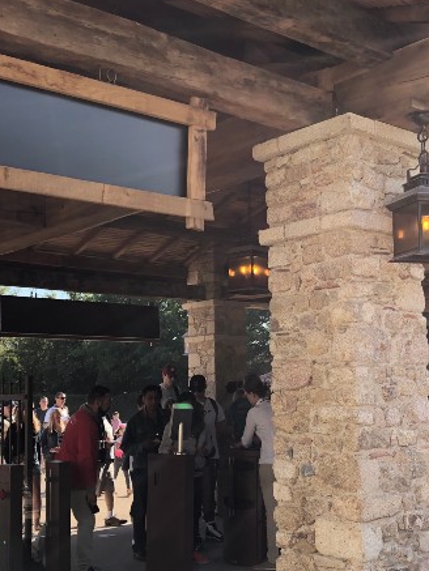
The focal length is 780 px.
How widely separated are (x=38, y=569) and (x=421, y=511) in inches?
166

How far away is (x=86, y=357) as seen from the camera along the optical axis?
3028 cm

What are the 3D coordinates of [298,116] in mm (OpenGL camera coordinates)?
(497, 988, -4595)

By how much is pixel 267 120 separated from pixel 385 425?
1.87 m

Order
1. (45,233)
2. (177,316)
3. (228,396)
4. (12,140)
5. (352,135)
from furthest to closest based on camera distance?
(177,316) → (228,396) → (45,233) → (352,135) → (12,140)

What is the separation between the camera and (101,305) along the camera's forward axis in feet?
35.5

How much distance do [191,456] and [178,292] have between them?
4.53 m

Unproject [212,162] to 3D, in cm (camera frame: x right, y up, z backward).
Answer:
(-1, 87, -552)

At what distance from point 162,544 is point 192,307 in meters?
4.80

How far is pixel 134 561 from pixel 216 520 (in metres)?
2.18

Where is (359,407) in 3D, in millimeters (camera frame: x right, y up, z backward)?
(766, -645, -4070)

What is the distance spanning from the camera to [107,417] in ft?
45.3

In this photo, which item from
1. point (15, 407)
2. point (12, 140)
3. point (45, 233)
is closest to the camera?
point (12, 140)

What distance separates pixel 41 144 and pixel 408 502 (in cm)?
273

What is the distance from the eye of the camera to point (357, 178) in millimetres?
4332

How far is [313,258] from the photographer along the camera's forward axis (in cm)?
442

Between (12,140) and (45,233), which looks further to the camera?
(45,233)

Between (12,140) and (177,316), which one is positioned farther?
(177,316)

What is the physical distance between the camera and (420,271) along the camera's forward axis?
14.9ft

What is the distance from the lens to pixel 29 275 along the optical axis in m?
10.2

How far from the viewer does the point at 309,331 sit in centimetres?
439

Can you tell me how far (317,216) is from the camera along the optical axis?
4.41 m
